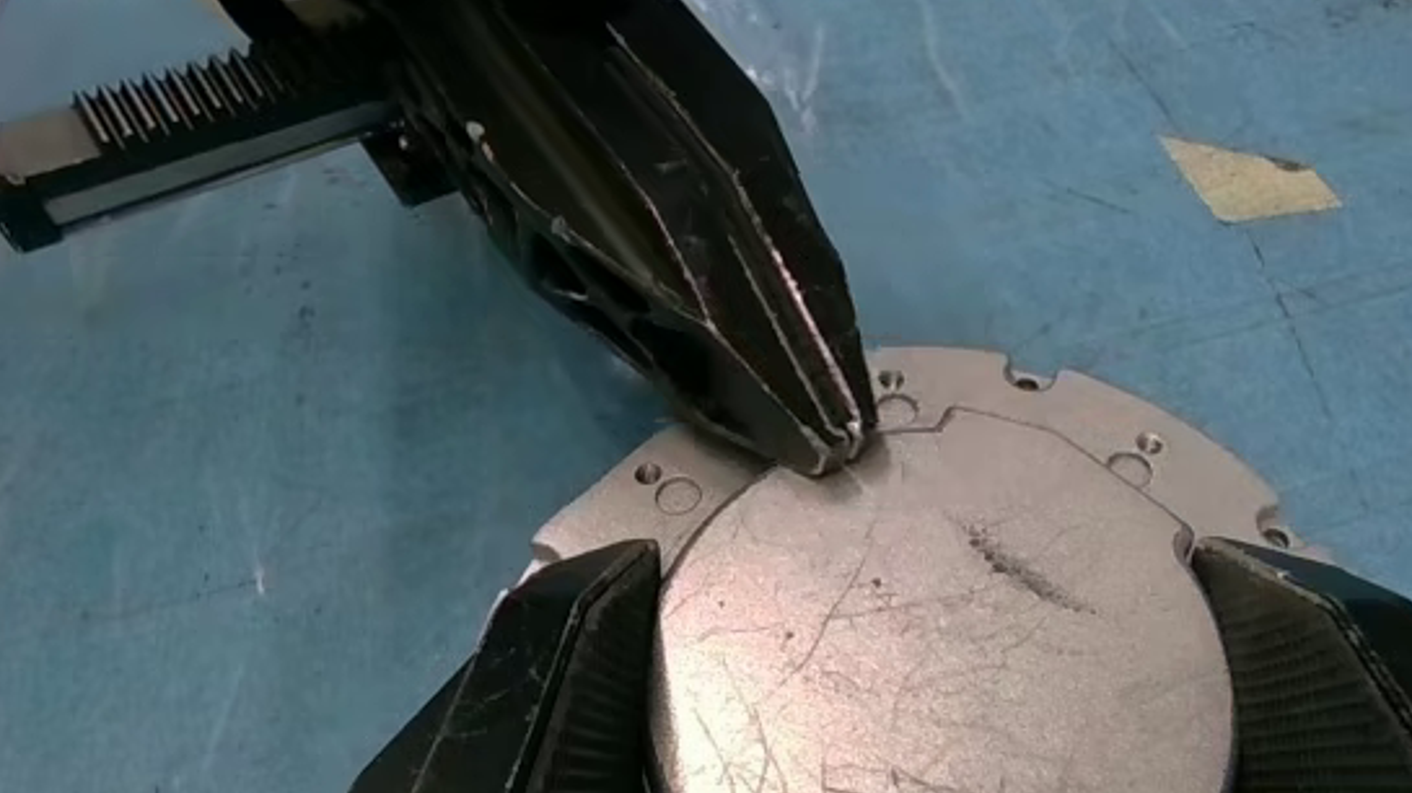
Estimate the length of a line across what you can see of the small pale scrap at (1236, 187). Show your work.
True span ≈ 2.9 cm
Edge pixels: (1180, 175), (1335, 208)
Span in the image = √((1335 - 1180)² + (208 - 175)²) = 158 px
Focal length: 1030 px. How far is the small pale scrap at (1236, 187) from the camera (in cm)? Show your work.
Distance from the camera = focal length × true span / span in the image = 1030 × 2.9 / 158 = 18.9 cm
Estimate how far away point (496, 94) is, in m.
0.11
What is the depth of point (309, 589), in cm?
15.4
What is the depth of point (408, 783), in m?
0.07
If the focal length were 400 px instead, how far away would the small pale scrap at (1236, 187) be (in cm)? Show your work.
Distance from the camera = focal length × true span / span in the image = 400 × 2.9 / 158 = 7.3 cm
